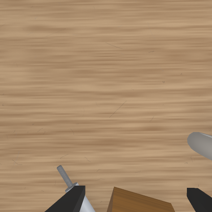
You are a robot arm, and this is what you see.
true distance pixel [108, 78] to the plug at [86, 203]: 0.094 meters.
camera range to the plug at [86, 203]: 0.155 meters.
camera range to pixel [93, 45]: 0.160 meters.
pixel [108, 78] depth (from camera): 0.160 meters.
